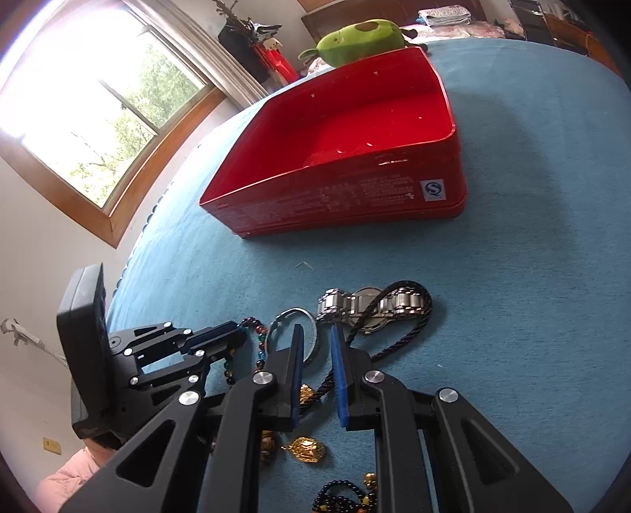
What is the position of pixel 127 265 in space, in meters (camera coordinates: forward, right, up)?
(0.577, -0.573, 0.012)

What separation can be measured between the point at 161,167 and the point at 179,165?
0.443ft

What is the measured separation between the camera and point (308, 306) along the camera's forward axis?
186 millimetres

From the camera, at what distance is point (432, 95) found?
22.2 cm

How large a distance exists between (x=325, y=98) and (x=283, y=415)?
37.2 cm

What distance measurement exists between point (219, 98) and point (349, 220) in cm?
206.6

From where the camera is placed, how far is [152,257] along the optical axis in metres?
0.456

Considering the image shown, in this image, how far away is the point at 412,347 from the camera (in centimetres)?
13.3

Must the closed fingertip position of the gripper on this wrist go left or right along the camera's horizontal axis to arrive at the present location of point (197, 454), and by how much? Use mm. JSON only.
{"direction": "left", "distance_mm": 35}

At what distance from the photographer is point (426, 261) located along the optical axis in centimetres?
15.2

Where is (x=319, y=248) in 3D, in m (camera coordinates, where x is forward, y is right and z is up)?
(0.206, 0.004, 0.018)

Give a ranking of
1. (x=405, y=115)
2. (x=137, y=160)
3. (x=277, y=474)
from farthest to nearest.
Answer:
(x=137, y=160) > (x=405, y=115) > (x=277, y=474)

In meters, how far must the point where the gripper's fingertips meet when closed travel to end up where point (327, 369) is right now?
0.041

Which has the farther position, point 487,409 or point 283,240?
point 283,240

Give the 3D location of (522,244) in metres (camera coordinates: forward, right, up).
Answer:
(0.116, 0.137, 0.016)

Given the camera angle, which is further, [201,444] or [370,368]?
[370,368]

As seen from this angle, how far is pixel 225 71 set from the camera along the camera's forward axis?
1.349 metres

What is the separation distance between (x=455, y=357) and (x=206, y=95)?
7.128ft

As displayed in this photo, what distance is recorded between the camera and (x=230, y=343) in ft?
0.644

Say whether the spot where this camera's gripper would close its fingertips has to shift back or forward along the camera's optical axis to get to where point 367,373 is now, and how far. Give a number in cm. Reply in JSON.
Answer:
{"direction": "back", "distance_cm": 4.9}

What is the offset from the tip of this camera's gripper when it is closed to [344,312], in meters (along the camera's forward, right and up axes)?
(0.023, 0.018, 0.009)

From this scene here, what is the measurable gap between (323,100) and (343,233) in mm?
238

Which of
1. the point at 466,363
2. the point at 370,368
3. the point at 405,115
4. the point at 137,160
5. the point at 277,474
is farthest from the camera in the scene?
the point at 137,160

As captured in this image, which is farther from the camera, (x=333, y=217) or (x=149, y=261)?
(x=149, y=261)

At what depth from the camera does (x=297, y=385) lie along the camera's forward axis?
0.254ft

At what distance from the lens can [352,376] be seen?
0.264ft

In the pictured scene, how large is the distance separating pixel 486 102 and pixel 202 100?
1.981m
